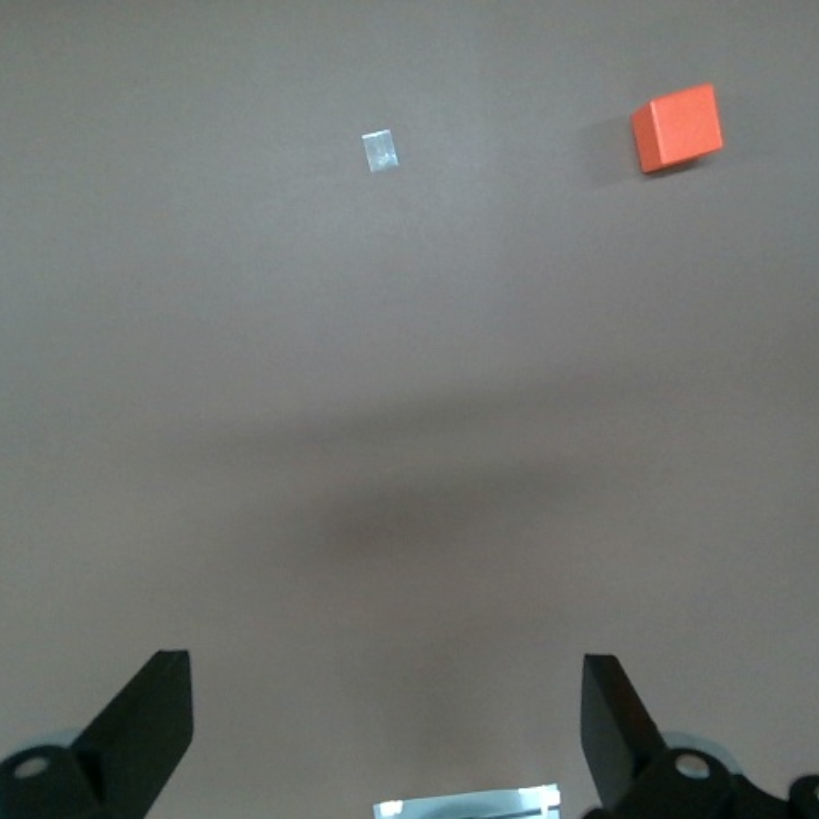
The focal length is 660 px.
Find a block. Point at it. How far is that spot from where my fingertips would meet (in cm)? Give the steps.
Where the fingertips would meet: at (390, 666), depth ≈ 16.4 cm
Block: at (678, 128), depth ≈ 51.1 cm
Ahead = object depth − fingertip depth = 51.1 − 16.4 = 34.7 cm
Right of the fingertips ≈ 20.2 cm
Down from the fingertips ≈ -28.6 cm
Straight-line distance = √(ahead² + right² + down²) = √(34.7² + 20.2² + (-28.6)²) = 49.3 cm
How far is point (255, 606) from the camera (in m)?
0.637
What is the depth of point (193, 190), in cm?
55.3
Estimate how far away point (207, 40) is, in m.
0.528
